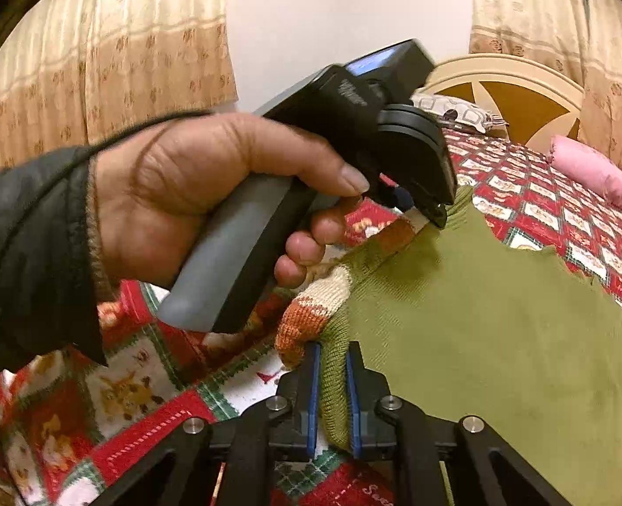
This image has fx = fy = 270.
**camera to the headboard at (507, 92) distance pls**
103.0 cm

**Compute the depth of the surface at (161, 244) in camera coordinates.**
10.0 cm

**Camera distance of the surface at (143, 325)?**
18.9 cm

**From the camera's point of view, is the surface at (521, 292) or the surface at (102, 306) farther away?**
The surface at (102, 306)

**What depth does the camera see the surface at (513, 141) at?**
113.0 cm

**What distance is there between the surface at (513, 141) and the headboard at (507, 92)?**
30.6 cm

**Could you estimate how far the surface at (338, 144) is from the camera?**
11.1 cm

